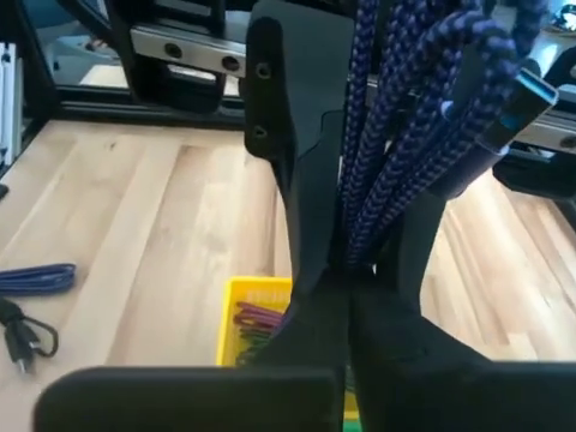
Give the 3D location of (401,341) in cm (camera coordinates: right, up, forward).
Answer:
(1.9, -2.1, 6.5)

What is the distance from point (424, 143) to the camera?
0.263 feet

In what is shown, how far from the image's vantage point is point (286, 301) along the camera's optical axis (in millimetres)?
316

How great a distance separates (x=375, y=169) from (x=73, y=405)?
2.78 inches

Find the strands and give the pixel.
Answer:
(372, 228)

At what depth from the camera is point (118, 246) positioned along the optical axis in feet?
1.313

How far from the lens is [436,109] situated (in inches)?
2.99

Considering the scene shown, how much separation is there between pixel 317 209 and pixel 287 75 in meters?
0.042

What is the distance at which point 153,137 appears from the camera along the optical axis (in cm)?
52.9

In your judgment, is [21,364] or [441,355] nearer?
[441,355]

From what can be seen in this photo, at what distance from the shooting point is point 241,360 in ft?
0.988

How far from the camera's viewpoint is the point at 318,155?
0.106 m

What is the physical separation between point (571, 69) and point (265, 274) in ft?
1.019

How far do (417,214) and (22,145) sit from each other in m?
0.546

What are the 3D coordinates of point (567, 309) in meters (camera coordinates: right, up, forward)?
(0.294, -0.098, 0.392)

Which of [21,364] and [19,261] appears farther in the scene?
[19,261]

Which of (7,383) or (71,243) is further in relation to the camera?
(71,243)

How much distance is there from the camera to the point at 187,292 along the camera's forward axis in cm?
37.0
